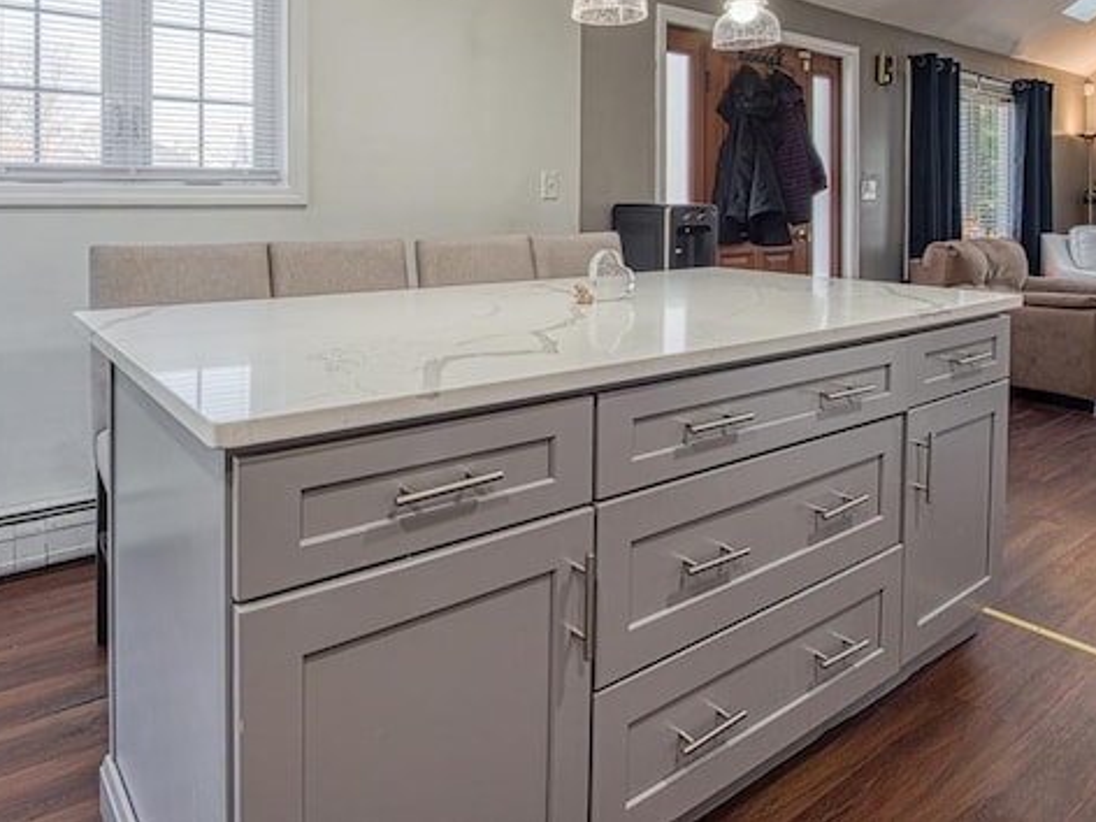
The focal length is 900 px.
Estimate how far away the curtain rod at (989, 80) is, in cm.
673.8
